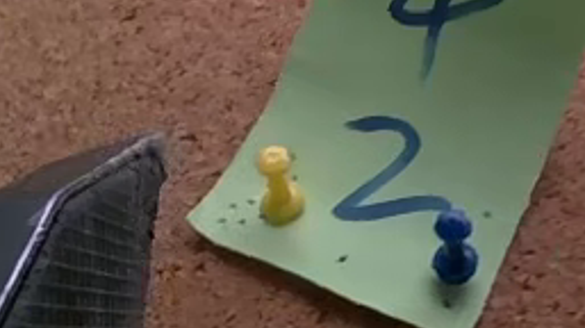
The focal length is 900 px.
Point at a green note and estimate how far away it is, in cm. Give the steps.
Pixel: (438, 46)
Opposite edges: (295, 41), (547, 147)
Span in pixels = √((547 − 295)² + (147 − 41)²) = 273 px
True span ≈ 5.1 cm
Depth = focal length × true span ÷ span in pixels = 900 × 5.1 ÷ 273 = 16.8 cm
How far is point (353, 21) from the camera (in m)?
0.166
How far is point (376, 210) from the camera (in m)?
0.151
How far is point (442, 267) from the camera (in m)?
0.140
